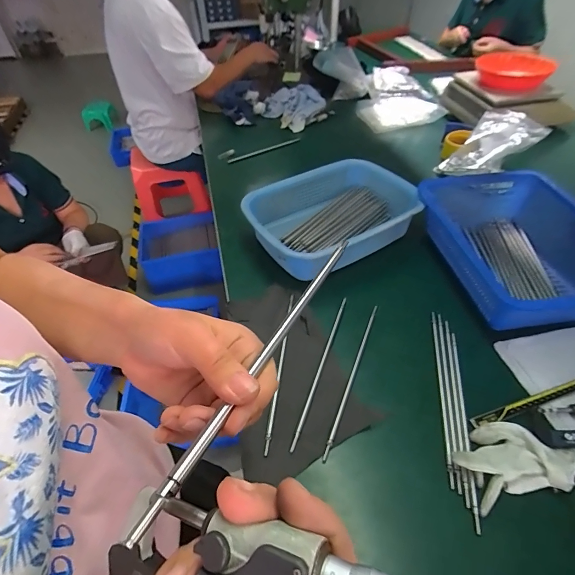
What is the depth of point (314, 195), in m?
0.70
